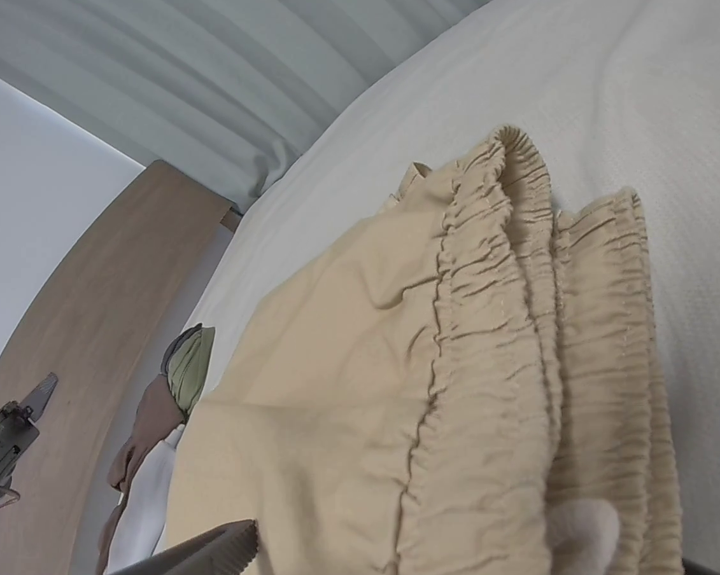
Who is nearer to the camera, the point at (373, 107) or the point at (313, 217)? point at (313, 217)
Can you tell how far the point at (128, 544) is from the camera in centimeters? 31.6
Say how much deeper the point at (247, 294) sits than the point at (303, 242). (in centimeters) 9.6
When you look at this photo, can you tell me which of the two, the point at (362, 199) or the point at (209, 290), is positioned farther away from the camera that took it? point at (209, 290)
